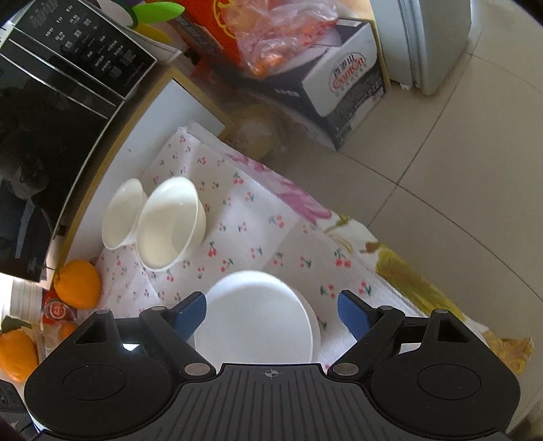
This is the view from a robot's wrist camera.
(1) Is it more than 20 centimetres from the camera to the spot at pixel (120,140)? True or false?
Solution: true
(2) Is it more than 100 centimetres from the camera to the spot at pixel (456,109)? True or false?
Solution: false
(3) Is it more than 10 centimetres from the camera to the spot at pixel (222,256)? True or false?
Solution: true
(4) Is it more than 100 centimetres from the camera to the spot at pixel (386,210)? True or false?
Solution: false
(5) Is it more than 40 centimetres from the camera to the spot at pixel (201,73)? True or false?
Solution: true
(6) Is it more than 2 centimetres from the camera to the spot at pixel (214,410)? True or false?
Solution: true
